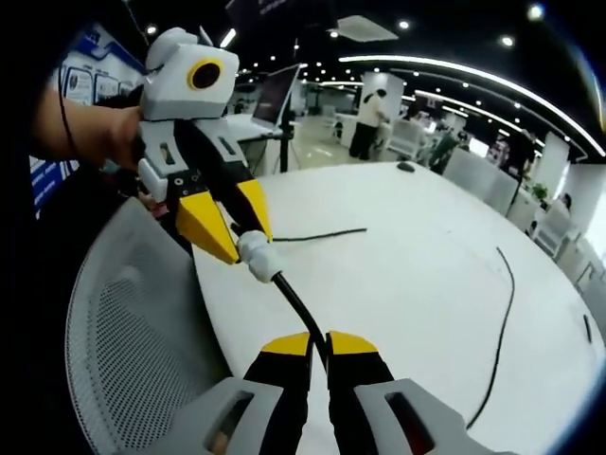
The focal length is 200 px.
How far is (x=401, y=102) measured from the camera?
15.579 feet

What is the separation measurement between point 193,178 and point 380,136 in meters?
3.92

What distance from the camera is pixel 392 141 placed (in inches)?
105.71

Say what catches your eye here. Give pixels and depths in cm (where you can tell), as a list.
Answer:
- mesh chair (142, 342)
- cable (301, 308)
- gland (256, 252): 10.9 cm

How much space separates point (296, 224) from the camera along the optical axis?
446mm

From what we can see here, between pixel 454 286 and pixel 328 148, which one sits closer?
pixel 454 286

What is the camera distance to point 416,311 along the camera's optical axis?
11.05 inches

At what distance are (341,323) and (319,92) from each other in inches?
249.32

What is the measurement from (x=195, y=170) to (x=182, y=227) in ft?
0.13

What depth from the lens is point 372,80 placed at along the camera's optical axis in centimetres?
451.2

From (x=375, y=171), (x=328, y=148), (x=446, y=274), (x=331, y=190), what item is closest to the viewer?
(x=446, y=274)

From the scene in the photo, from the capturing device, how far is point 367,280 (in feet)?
1.09

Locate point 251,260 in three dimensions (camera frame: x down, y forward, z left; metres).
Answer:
(0.014, 0.109, 0.034)

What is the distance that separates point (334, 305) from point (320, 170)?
57.6cm

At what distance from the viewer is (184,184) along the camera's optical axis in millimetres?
100

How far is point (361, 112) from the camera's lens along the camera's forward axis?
3.10 m

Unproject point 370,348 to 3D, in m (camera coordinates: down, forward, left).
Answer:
(0.053, 0.081, -0.028)

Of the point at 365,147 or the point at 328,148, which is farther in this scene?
the point at 328,148
